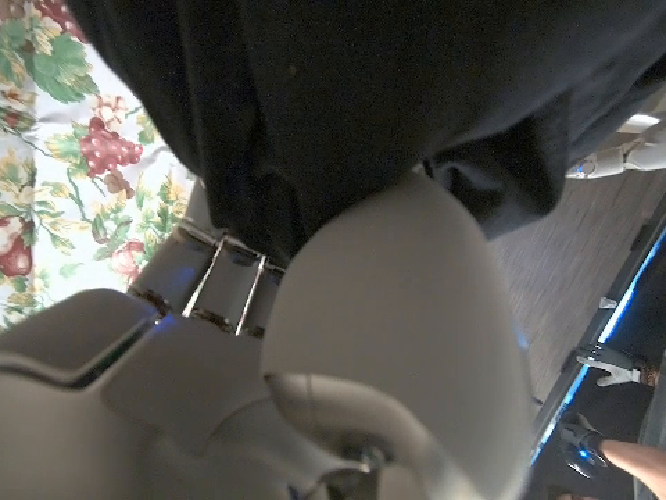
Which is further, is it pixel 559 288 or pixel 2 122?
pixel 559 288

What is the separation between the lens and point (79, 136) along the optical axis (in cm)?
42.5

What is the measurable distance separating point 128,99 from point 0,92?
150 millimetres

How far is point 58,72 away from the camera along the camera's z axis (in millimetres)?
384

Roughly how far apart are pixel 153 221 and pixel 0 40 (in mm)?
288

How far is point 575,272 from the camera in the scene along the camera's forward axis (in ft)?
5.405

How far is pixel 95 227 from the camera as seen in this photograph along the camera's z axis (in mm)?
474

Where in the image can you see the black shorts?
(421,97)

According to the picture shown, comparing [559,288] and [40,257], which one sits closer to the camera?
[40,257]

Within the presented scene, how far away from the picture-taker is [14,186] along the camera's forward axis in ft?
1.289

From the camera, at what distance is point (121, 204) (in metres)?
0.499

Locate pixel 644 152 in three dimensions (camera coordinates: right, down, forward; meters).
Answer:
(0.278, -0.081, 0.309)

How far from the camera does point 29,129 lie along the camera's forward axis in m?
0.381

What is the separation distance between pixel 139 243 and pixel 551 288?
1902 millimetres

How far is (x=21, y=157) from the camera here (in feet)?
1.266

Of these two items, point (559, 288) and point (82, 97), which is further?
point (559, 288)

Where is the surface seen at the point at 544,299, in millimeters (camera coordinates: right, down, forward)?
(1102, 242, 1736)

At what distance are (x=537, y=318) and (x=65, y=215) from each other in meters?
2.042
